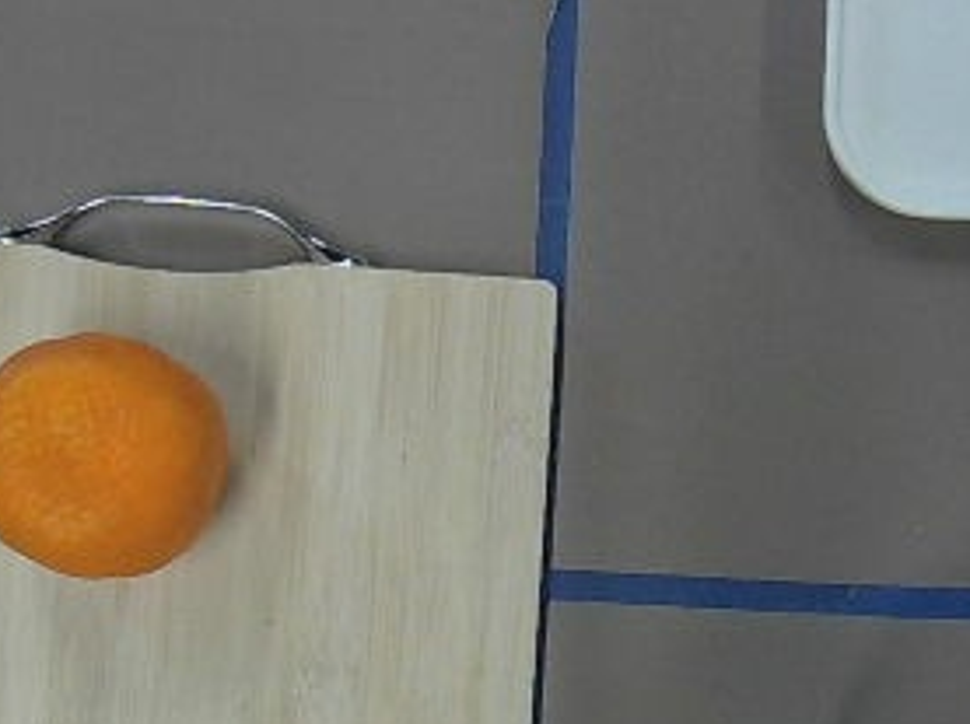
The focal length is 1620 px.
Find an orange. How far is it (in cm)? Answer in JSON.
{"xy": [99, 452], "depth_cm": 44.2}
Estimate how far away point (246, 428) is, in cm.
51.1
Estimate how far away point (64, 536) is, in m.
0.445
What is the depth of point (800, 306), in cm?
52.2
